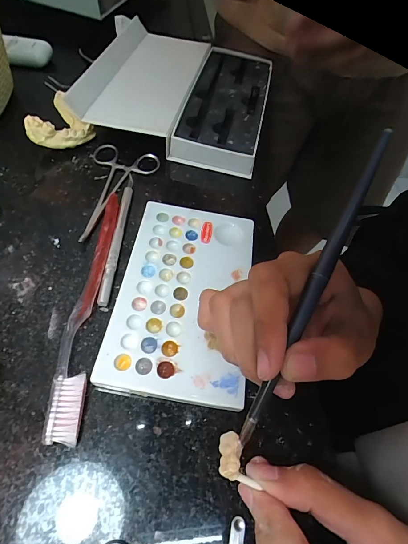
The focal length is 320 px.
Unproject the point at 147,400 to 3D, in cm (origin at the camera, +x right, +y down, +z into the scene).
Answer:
(-3.5, 8.0, 19.8)

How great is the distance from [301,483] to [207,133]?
0.29 metres

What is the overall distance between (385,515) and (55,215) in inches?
11.24

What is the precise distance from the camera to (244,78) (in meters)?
0.38

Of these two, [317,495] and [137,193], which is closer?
[317,495]

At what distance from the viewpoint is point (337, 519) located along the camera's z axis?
136 mm

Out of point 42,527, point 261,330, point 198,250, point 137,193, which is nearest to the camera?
point 261,330

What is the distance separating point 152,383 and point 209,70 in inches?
14.77

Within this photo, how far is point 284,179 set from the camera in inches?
26.56

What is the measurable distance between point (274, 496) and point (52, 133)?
12.62 inches

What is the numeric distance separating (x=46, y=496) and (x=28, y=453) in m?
0.02

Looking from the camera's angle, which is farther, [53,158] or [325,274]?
[53,158]

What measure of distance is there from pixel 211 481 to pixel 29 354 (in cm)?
13.5

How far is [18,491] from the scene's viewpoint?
0.17 meters

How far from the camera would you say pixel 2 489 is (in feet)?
0.55

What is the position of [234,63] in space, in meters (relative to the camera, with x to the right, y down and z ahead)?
(0.040, -0.274, 0.413)

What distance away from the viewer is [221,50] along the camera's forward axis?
411 millimetres

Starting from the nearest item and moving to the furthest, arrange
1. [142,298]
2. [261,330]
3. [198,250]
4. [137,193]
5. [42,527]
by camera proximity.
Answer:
1. [261,330]
2. [42,527]
3. [142,298]
4. [198,250]
5. [137,193]

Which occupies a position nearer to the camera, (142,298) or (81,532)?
(81,532)

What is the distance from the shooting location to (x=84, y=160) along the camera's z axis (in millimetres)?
306

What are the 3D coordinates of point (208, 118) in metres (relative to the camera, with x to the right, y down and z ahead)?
(0.004, -0.163, 0.333)

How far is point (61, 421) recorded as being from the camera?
178 mm

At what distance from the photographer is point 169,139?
0.30 meters
